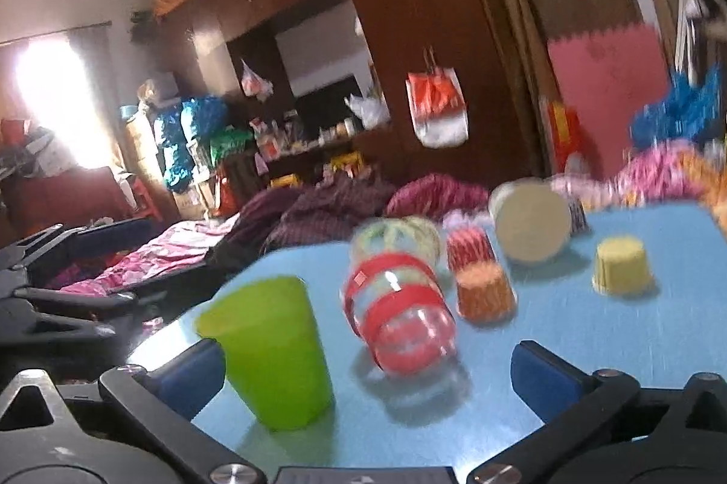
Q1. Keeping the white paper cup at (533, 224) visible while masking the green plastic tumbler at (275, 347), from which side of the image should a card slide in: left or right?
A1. left

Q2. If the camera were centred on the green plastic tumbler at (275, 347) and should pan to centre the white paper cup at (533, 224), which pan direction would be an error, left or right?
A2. left

